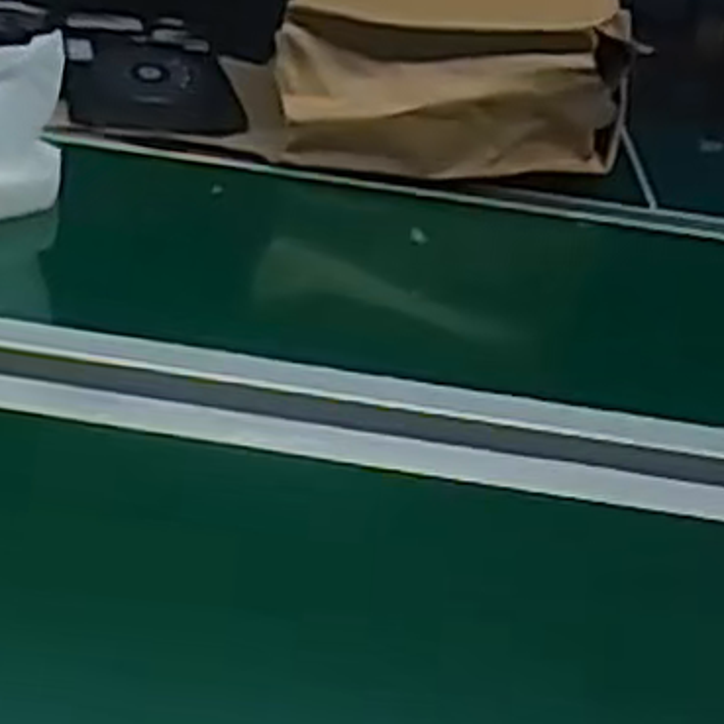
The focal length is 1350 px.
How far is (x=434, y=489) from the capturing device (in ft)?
3.045

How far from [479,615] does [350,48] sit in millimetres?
569

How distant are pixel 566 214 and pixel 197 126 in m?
0.378

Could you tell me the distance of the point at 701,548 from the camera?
84.5cm

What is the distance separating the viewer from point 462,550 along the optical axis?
919mm

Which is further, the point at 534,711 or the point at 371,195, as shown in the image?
the point at 371,195

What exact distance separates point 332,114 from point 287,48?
0.076 meters

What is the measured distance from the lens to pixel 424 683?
909 mm

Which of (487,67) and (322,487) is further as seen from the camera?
(487,67)

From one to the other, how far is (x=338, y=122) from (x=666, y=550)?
0.547 meters

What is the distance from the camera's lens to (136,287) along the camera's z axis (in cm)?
124.7

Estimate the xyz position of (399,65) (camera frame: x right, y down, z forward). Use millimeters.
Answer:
(34, -272, 1237)

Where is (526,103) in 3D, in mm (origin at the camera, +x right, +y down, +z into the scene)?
(149, -234, 1223)

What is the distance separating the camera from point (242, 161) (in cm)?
126.0

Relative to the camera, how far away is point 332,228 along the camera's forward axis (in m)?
1.259

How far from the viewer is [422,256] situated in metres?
1.264

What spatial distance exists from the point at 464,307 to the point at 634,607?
1.560 feet

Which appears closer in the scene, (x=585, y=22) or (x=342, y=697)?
(x=342, y=697)

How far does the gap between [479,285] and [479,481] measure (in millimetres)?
381

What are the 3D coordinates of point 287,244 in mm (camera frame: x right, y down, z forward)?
(-70, -111, 1265)

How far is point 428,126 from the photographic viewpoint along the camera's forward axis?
1.240 m
